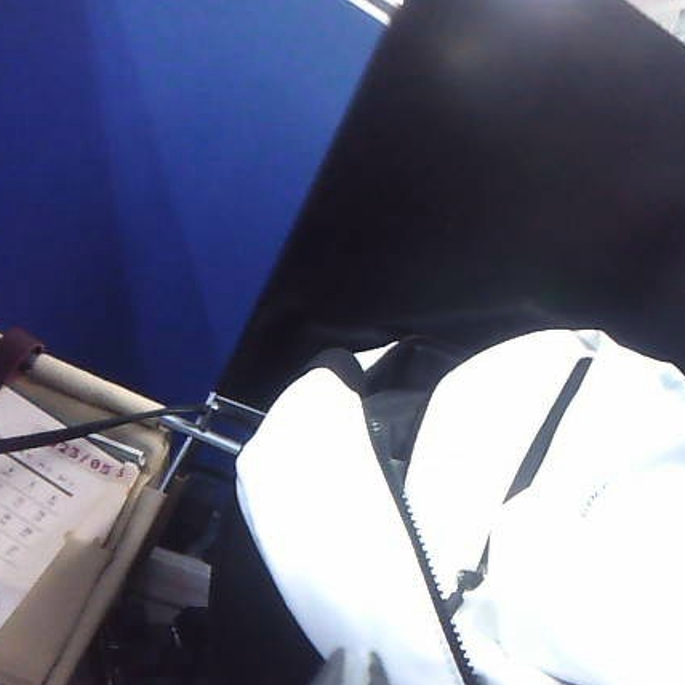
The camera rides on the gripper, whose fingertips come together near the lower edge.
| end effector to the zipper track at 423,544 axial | 17.4 cm |
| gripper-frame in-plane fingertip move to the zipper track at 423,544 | 0.6 cm to the right, then 13.8 cm down |
